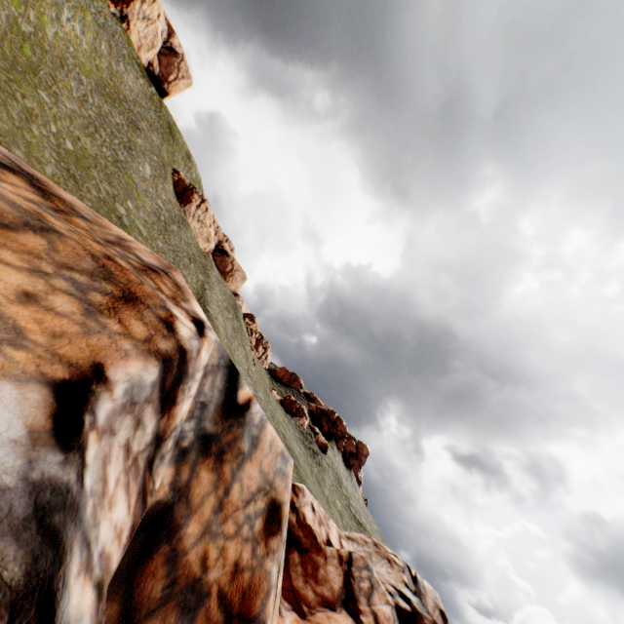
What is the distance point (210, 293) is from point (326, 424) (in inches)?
1444

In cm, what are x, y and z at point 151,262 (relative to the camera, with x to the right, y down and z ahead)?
(-236, -73, 460)

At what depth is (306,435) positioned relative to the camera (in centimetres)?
5288

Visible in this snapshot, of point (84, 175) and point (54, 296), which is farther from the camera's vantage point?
point (84, 175)

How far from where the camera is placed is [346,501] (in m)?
48.1

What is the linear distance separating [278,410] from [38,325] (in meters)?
51.0

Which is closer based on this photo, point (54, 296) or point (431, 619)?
point (54, 296)

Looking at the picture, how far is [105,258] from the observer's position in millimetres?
3412

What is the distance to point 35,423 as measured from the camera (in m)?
1.81

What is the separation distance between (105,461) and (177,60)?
303ft

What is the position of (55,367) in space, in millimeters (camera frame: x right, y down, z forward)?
(-1764, 378, 2143)

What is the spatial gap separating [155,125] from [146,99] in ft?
15.1

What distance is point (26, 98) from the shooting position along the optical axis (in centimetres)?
2111

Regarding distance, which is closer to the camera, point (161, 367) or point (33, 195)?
point (161, 367)

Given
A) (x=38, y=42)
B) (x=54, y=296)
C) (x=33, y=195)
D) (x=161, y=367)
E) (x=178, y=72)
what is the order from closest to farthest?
(x=54, y=296), (x=161, y=367), (x=33, y=195), (x=38, y=42), (x=178, y=72)

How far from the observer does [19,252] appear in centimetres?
257

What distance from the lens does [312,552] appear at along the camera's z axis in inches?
428

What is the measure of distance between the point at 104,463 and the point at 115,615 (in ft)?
6.76

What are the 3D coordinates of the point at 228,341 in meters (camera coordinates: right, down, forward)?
(-10.32, 3.68, 38.62)

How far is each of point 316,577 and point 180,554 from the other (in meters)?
9.15

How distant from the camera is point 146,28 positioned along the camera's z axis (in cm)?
6109

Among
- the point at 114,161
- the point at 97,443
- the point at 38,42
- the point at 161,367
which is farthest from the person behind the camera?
the point at 114,161

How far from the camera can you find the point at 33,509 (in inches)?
62.5
